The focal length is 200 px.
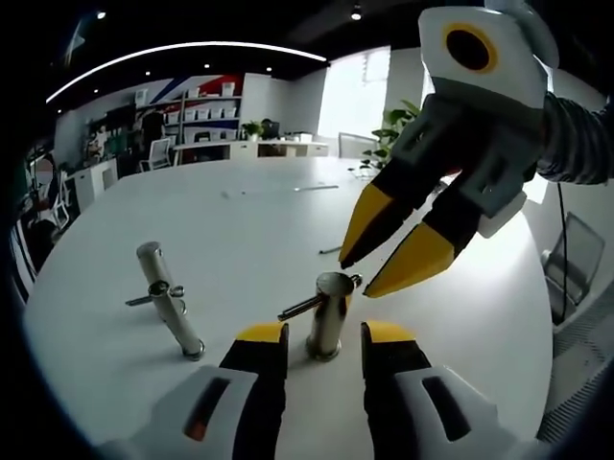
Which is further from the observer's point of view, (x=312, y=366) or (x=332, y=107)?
(x=332, y=107)

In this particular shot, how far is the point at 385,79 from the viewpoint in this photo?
2431 mm

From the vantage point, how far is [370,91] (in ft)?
8.97

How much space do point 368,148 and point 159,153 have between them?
358.7cm

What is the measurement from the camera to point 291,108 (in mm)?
4756

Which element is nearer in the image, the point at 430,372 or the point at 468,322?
the point at 430,372

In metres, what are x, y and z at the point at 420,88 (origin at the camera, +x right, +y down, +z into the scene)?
(1.328, -1.929, 1.931)

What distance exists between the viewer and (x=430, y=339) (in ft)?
0.45

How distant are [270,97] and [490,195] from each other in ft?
19.07

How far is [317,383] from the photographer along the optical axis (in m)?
0.10

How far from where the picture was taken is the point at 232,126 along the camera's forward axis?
13.672ft

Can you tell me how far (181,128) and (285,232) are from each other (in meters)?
5.07

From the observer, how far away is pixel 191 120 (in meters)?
3.50

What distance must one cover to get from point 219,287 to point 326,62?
4.99 meters

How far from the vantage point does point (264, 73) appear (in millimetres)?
3986

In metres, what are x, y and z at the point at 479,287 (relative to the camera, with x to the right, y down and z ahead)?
(0.210, 0.071, 0.201)

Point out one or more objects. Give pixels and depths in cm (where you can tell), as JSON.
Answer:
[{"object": "upright metal pin", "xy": [328, 321], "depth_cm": 10.1}, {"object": "cotter pin", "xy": [299, 307]}]

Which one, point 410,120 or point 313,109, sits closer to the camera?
point 410,120
